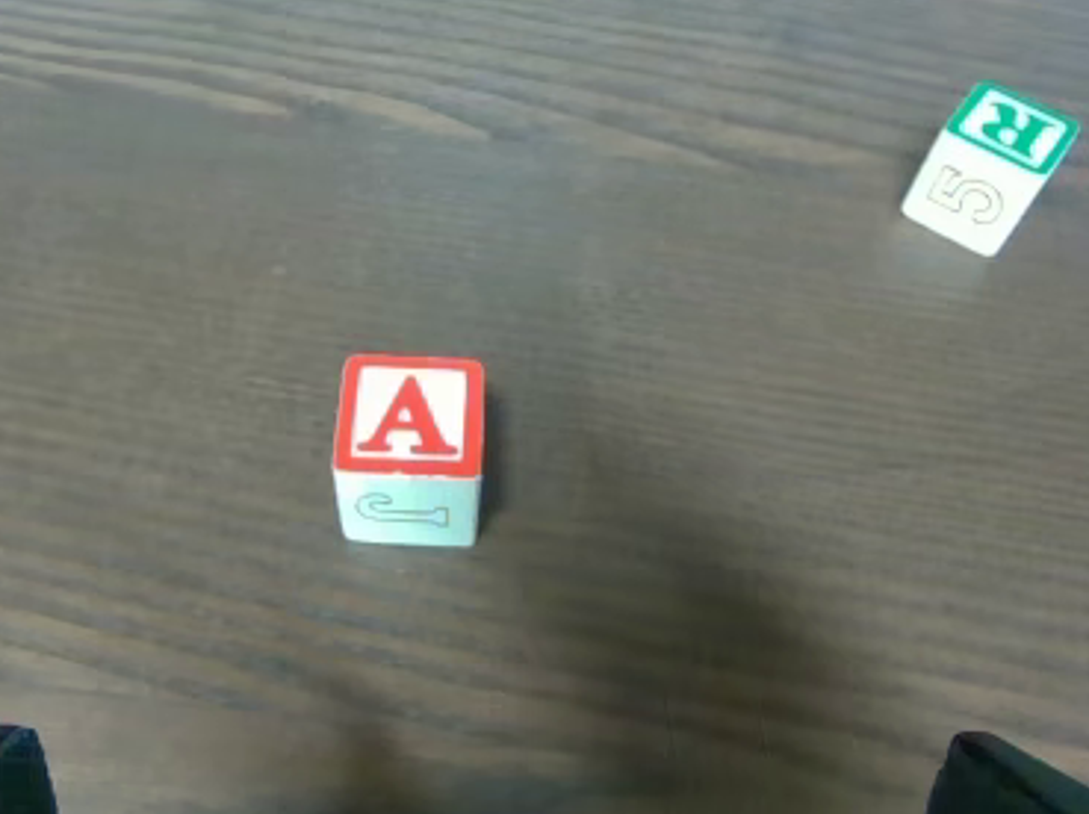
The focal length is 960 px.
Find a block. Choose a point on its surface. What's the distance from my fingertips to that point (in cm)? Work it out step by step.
Where the fingertips would meet: pixel (472, 781), depth ≈ 9.5 cm
Block: pixel (405, 458), depth ≈ 19.2 cm
Ahead = object depth − fingertip depth = 19.2 − 9.5 = 9.7 cm
Right of the fingertips ≈ -1.4 cm
Down from the fingertips ≈ -3.0 cm
Straight-line distance = √(ahead² + right² + down²) = √(9.7² + (-1.4)² + (-3.0)²) = 10.2 cm
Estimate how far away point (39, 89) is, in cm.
29.6
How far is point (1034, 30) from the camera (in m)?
0.336
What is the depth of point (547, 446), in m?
0.232
